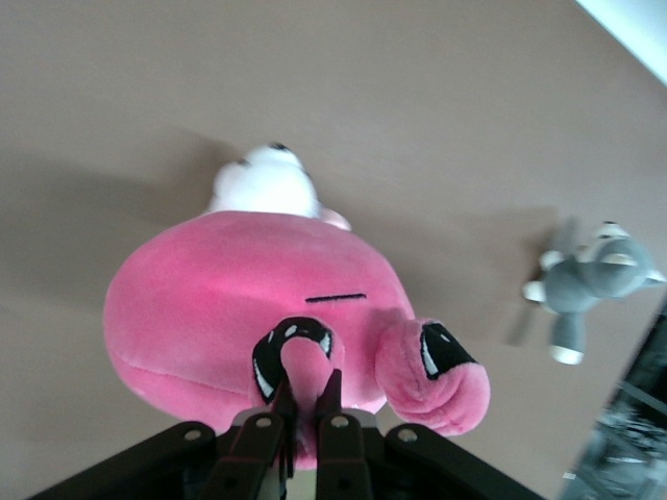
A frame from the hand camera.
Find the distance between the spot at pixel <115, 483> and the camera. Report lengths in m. 0.092 m.
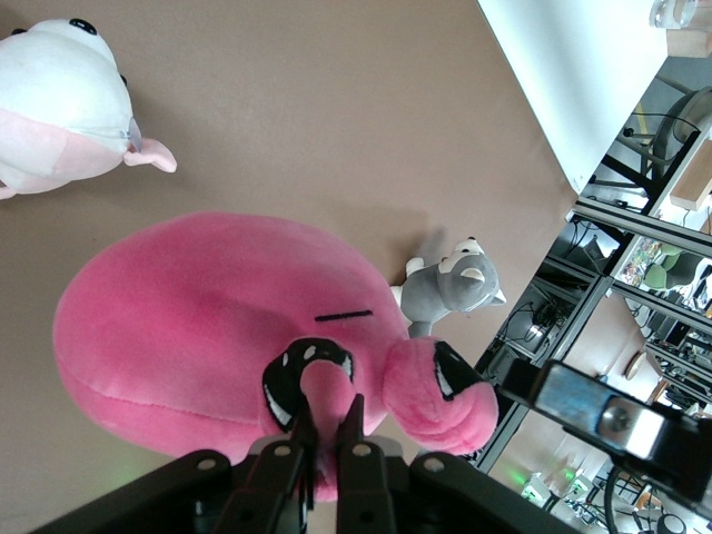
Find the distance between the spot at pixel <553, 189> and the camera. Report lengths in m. 1.087 m.
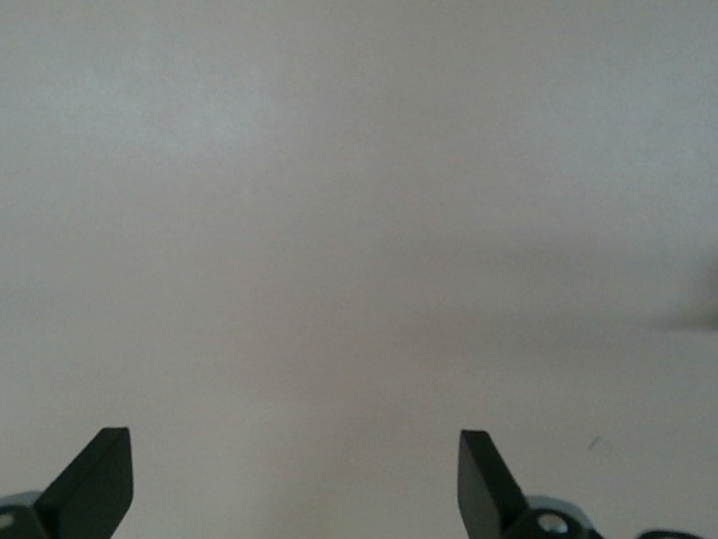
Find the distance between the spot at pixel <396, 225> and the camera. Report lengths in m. 0.616 m.
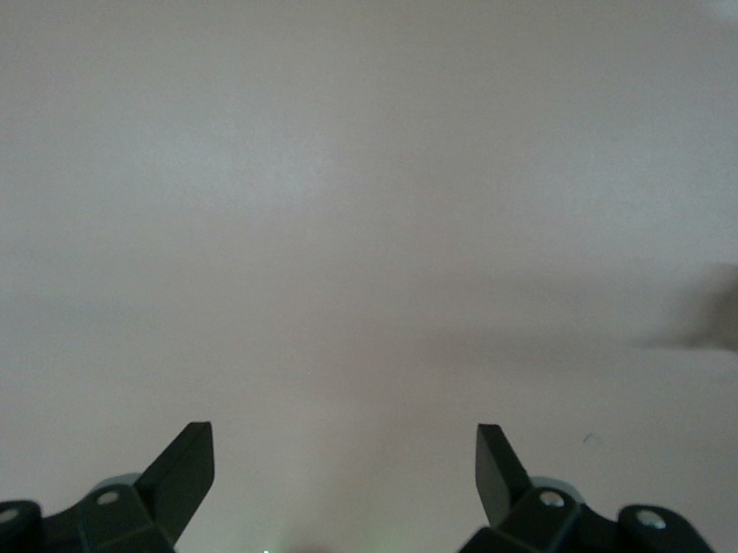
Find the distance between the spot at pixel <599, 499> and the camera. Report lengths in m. 0.660 m.
